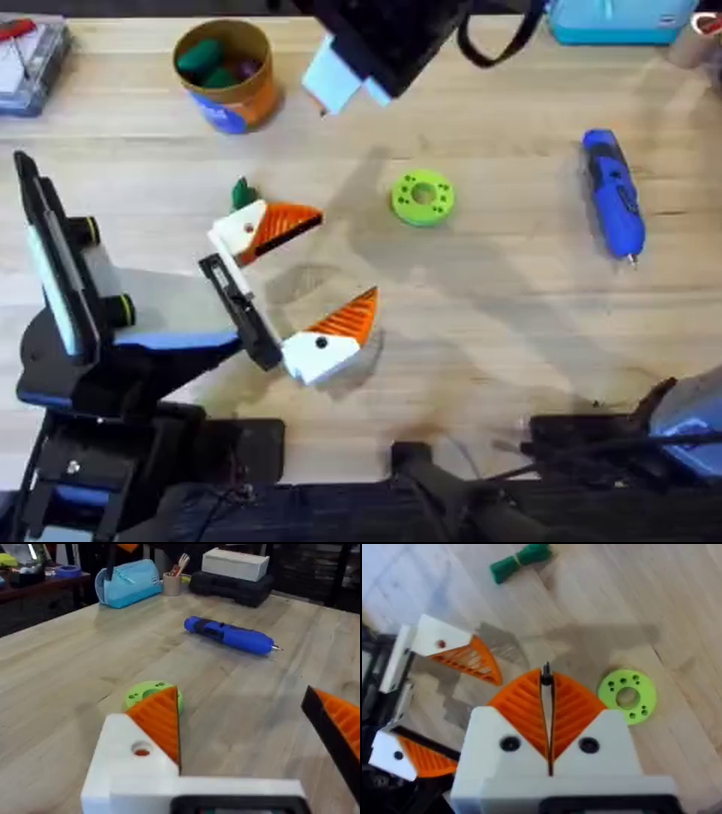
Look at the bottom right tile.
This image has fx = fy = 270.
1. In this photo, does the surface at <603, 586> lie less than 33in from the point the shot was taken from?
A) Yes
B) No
A) Yes
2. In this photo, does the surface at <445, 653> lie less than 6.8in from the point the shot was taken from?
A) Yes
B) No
B) No
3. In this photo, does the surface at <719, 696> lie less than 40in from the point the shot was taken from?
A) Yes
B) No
A) Yes
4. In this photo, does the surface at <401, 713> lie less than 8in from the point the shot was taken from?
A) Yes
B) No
B) No
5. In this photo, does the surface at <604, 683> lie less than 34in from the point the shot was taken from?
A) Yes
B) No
A) Yes
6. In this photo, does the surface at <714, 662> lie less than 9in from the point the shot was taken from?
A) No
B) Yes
A) No
